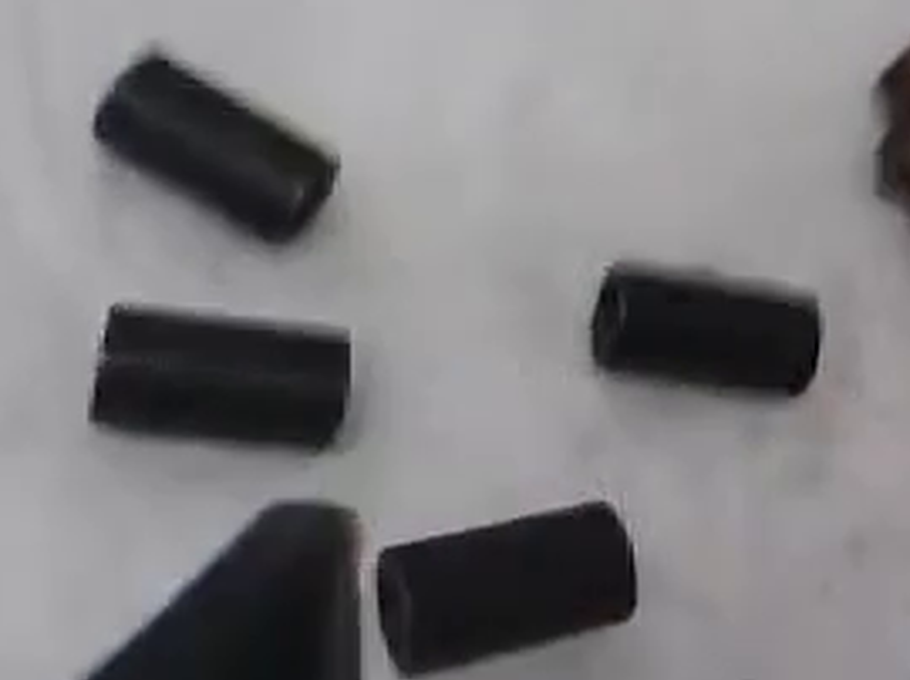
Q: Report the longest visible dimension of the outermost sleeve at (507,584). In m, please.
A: 0.035 meters
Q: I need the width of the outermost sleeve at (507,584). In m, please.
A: 0.018 meters
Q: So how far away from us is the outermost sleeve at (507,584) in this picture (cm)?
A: 22.6 centimeters
